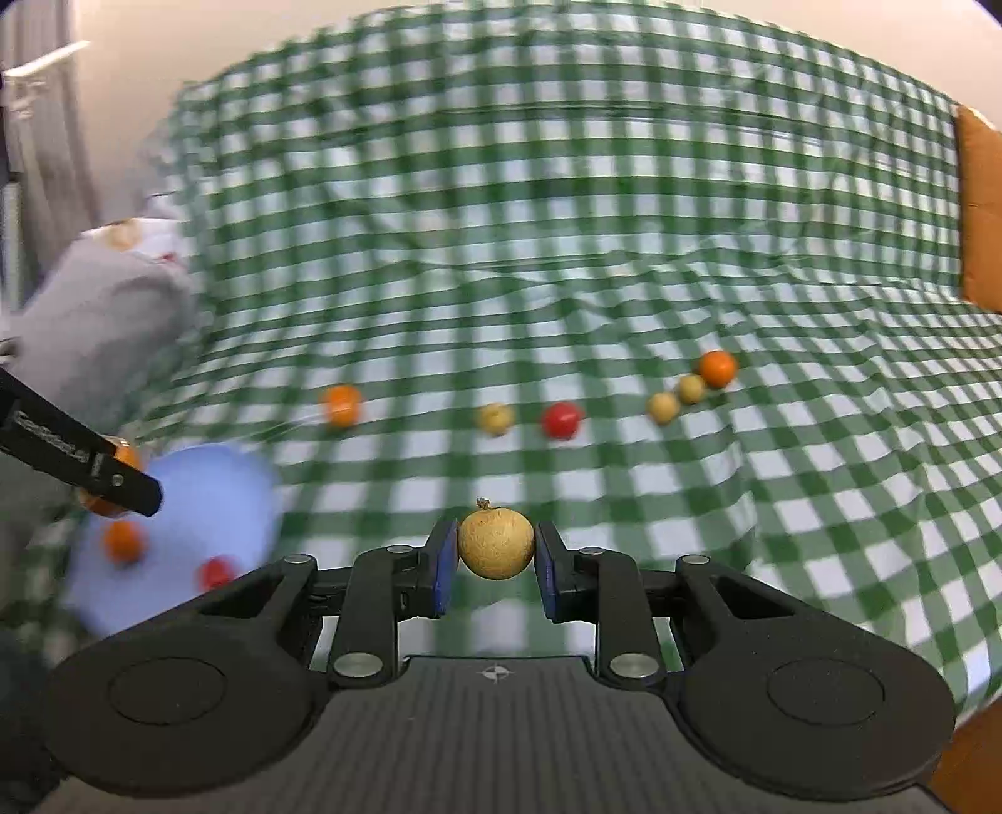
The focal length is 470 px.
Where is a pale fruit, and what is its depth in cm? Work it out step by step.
Position in the image: (495, 538)
Edge pixels: (481, 577), (509, 509)
Span in pixels = sqrt((509 - 481)**2 + (577 - 509)**2) = 74 px
Physical span ~ 2.2 cm
Depth = focal length * physical span / span in pixels = 470 * 2.2 / 74 = 14.0 cm
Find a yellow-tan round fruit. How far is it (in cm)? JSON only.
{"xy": [690, 386], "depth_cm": 40.2}
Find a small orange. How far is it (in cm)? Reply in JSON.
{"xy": [718, 369], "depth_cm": 41.0}
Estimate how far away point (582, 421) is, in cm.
39.5
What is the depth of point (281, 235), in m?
0.597
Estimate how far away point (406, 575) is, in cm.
9.6
